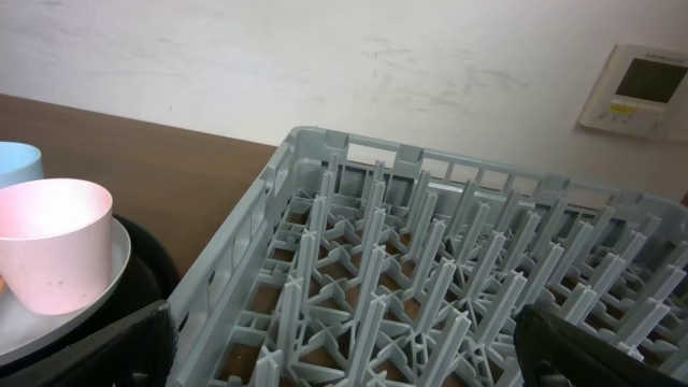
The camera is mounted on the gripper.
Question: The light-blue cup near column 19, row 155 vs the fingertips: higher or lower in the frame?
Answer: higher

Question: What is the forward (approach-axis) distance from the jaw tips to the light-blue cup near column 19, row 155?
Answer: 0.207m

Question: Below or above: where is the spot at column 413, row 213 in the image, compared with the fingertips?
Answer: above

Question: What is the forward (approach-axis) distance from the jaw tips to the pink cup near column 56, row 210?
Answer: 0.173m

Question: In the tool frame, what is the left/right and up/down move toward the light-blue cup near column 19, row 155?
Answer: left: 0.275m, down: 0.022m

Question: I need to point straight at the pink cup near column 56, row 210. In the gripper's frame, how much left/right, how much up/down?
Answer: left: 0.229m, down: 0.057m

